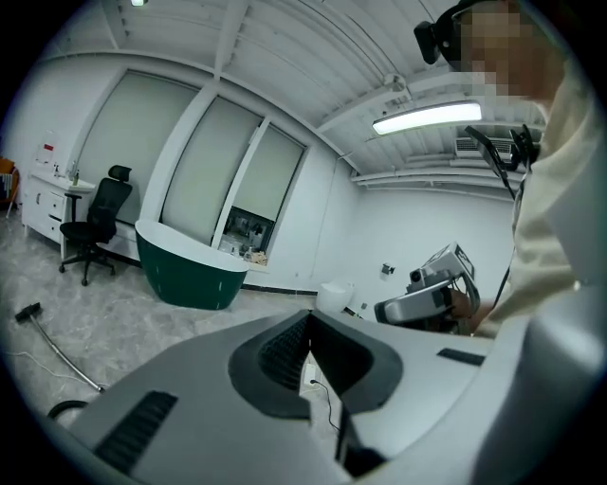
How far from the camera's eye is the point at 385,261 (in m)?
2.22

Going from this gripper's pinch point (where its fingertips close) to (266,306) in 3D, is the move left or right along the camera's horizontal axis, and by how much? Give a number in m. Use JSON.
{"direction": "left", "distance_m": 0.569}

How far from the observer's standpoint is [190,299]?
44.43 inches

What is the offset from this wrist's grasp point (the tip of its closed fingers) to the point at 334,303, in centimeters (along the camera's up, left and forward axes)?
(-94.5, -42.9, 207.3)

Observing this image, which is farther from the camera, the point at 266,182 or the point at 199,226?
the point at 266,182

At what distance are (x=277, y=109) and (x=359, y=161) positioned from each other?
178.3 cm

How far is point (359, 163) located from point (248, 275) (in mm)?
2923

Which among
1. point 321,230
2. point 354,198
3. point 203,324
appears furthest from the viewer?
point 354,198

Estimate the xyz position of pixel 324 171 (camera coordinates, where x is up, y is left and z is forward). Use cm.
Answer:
(126.1, -31.9, 242.6)

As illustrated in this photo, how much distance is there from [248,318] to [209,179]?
1855 millimetres

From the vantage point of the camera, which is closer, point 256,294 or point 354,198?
point 256,294

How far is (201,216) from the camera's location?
170.0 cm

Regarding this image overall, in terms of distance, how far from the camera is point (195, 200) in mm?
1617

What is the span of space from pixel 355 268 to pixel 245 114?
3.19m

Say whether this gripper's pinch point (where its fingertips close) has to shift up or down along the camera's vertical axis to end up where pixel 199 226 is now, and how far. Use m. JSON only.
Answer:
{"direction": "up", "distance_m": 0.260}

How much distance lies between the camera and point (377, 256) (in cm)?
234.5

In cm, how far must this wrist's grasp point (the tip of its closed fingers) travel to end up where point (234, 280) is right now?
150.5

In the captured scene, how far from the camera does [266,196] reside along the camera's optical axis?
7.092 ft

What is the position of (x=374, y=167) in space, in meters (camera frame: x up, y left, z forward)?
(1.503, -1.346, 2.547)

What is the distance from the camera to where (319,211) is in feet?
8.28

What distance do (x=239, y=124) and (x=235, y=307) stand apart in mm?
2513

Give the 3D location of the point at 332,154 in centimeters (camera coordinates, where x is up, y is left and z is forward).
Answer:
(164.0, -47.6, 244.2)

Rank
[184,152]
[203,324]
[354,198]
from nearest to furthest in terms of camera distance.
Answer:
[203,324], [184,152], [354,198]

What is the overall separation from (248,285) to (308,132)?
2.73 meters

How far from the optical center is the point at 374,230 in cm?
254.2

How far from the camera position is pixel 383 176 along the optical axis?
7.205 ft

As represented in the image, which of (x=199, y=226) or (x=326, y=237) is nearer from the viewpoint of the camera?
(x=199, y=226)
